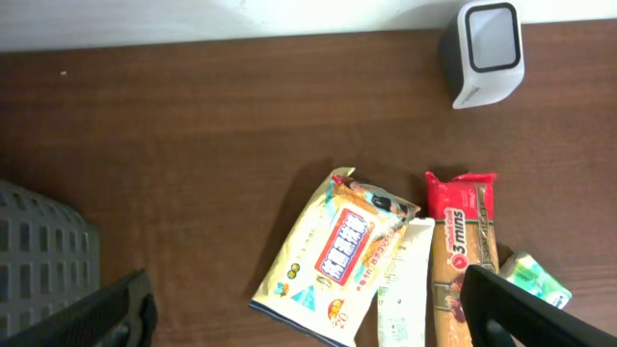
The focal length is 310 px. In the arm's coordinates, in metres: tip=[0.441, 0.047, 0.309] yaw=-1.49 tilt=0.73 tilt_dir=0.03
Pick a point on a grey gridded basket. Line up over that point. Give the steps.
Grey gridded basket: pixel (40, 252)
Spot straight below the gripper: (297, 267)
Gap right in the image: about -0.237 m
Gap up in the image: about 0.012 m
Image right, in the arm's axes = (cos(yaw), sin(yaw)) = (cos(-1.49), sin(-1.49)) = (0.081, -0.997)
Image up, in the arm's axes = (-sin(yaw), cos(yaw)) = (0.997, 0.081)
Move = gap right * image right + gap up * image up = -0.237 * (0.081, -0.997) + 0.012 * (0.997, 0.081) = (-0.007, 0.237) m
New position = tip + move = (0.441, 0.047) + (-0.007, 0.237) = (0.434, 0.284) m
Length of the move = sqrt((-0.007)^2 + 0.237^2) = 0.237 m
Lined up to begin with (within 0.02 m)? 0.237 >= 0.02, so no
